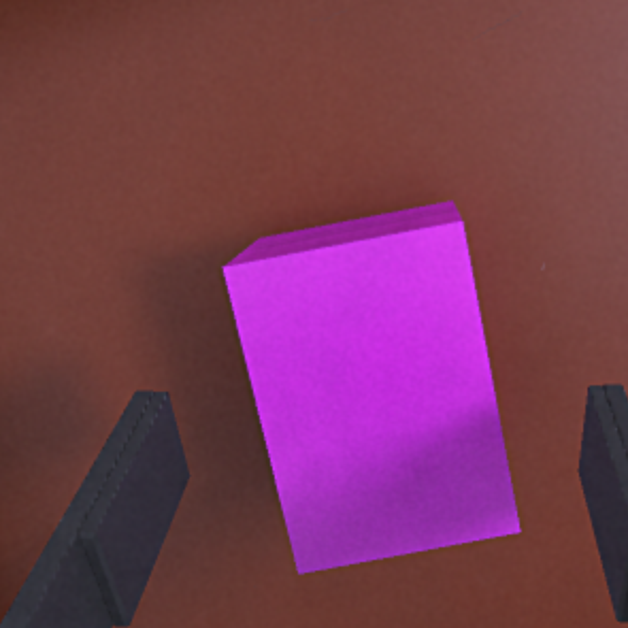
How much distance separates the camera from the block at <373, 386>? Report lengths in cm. The camera is 11.8 cm from the block at <373, 386>.
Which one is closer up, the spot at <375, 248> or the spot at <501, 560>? Going with the spot at <375, 248>.
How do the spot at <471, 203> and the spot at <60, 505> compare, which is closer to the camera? It's the spot at <471, 203>.
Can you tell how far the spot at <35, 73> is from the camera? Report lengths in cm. About 13.7 cm from the camera.
